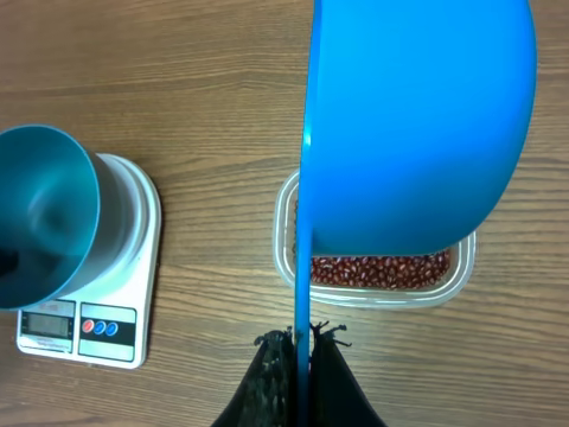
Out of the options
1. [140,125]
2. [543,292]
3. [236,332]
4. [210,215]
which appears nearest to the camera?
[543,292]

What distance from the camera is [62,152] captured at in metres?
0.401

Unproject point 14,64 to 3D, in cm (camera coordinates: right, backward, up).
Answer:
(-35.6, -52.8, 19.7)

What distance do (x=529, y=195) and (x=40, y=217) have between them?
1.633ft

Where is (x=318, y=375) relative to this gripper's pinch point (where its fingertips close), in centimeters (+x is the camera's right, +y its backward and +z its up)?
(0.0, 2.5, 0.5)

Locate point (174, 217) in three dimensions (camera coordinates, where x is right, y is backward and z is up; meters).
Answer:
(-0.119, -0.431, -0.004)

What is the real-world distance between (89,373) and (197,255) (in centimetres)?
17.3

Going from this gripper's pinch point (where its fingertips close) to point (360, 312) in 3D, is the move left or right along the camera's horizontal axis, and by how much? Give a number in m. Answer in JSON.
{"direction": "right", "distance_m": 0.068}

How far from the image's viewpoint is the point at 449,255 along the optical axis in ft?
1.025

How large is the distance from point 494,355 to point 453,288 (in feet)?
0.339

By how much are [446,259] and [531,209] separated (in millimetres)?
106

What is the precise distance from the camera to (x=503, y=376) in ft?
1.066

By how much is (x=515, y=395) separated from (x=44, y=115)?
60.4cm

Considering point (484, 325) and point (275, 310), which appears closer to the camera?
point (484, 325)

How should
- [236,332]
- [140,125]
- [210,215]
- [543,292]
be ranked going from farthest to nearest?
[140,125] > [210,215] > [236,332] > [543,292]

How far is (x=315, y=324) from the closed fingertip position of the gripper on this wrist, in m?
0.290

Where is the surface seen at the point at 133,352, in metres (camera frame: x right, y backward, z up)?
(-0.153, -0.400, -0.141)

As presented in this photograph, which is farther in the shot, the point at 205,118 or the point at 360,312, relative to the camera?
the point at 205,118

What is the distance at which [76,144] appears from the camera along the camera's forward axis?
0.358m

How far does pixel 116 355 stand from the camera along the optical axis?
40.5 cm

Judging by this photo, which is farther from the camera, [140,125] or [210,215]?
[140,125]

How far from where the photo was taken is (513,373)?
32.3 centimetres

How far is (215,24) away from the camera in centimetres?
46.0

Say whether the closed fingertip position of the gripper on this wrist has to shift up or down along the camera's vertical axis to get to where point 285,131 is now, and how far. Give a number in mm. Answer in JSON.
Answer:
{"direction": "up", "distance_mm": 123}

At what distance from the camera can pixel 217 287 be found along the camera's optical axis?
0.406 m

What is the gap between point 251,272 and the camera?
0.399 metres

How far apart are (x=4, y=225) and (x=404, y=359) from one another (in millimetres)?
422
